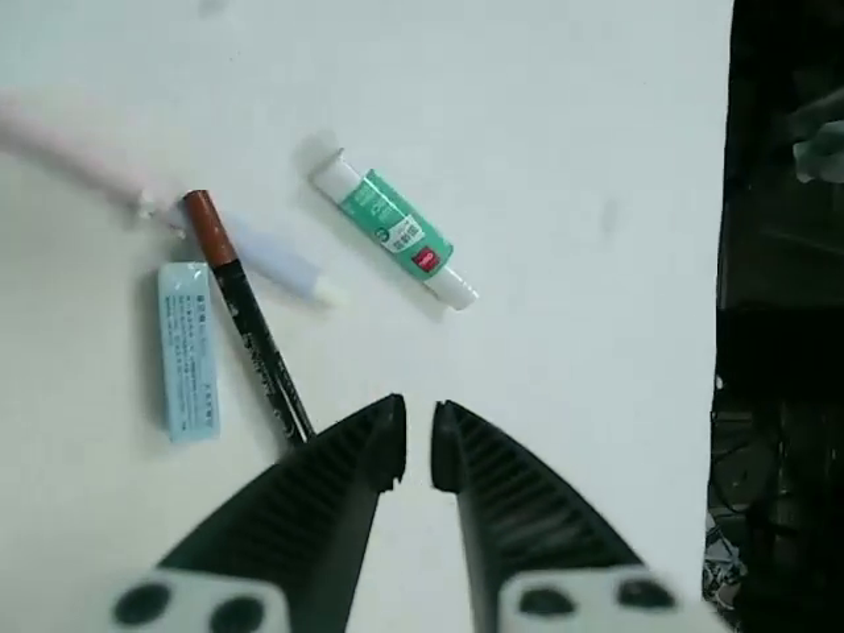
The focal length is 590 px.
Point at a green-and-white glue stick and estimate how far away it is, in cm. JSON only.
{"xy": [393, 238], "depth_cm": 25.5}
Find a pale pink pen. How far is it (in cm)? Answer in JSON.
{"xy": [73, 144], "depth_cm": 20.3}
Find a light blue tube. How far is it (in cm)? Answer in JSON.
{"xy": [189, 348], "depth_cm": 21.5}
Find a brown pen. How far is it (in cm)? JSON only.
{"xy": [247, 318], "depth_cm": 22.2}
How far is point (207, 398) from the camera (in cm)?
21.9
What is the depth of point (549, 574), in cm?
8.7
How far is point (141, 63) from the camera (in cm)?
21.6
